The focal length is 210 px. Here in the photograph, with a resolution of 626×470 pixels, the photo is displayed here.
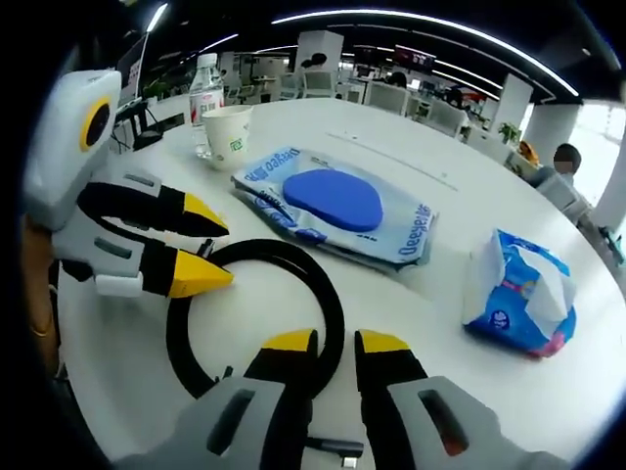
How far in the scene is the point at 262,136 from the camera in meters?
0.368

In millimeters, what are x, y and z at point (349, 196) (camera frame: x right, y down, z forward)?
(20, -44, 211)

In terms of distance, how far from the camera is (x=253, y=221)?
0.193 meters

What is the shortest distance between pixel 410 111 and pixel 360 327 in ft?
10.198

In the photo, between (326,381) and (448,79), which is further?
(448,79)

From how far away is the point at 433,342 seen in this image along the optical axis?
0.419 ft

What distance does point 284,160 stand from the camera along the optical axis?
25.1 centimetres

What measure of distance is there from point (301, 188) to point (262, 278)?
0.350ft

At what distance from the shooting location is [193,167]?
262 mm

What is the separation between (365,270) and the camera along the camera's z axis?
16.9 centimetres

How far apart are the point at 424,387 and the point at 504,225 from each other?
0.346m

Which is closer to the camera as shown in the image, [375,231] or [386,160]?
[375,231]

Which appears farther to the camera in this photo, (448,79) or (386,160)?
(448,79)

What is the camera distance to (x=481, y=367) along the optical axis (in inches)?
4.31

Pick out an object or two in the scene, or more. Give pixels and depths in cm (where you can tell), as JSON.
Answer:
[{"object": "white table", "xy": [323, 127], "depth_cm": 44.6}, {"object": "tissue pack", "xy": [519, 290]}]

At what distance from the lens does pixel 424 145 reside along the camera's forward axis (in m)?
0.480

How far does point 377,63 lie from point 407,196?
13.273 feet

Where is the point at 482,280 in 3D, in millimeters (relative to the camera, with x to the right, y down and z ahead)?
(129, 35, 138)
